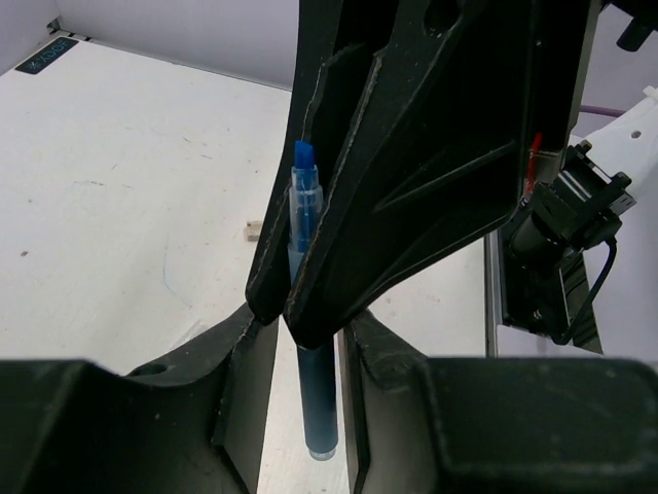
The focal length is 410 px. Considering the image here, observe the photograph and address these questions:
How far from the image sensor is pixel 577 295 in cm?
46.7

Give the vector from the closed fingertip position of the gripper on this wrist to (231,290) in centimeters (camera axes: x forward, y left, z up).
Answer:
(26.4, 8.6, -2.4)

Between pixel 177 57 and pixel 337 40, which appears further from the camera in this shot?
pixel 177 57

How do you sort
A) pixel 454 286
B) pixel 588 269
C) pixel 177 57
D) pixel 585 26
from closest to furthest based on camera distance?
pixel 585 26 → pixel 454 286 → pixel 588 269 → pixel 177 57

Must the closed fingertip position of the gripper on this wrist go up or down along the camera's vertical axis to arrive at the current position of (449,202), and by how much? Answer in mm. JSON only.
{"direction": "up", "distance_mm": 30}

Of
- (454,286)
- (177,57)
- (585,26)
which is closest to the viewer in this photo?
(585,26)

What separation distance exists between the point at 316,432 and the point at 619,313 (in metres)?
0.490

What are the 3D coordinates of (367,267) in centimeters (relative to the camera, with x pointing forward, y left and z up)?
(10.4, -1.2, -0.4)

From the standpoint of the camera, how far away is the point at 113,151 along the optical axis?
50.6 cm

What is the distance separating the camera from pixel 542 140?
0.119 m

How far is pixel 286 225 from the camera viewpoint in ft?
0.336

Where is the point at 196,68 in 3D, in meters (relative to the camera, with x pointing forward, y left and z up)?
(0.639, 0.198, 0.290)

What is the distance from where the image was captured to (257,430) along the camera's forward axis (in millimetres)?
107

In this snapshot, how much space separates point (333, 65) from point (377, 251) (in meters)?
0.048

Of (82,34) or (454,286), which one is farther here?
(82,34)

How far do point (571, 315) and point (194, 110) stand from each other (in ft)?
1.807

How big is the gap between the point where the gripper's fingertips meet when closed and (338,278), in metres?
0.054

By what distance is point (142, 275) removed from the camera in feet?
1.343

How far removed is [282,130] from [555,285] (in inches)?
15.96

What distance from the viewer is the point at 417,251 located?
113 mm

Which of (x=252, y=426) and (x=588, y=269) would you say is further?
(x=588, y=269)

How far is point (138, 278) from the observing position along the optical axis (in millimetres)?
407

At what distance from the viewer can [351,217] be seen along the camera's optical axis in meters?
0.093

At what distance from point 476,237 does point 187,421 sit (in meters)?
0.094

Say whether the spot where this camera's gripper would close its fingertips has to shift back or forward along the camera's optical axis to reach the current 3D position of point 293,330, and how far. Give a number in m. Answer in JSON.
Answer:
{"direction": "back", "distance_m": 0.053}

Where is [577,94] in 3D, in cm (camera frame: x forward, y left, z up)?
(11.1, -7.1, 4.4)
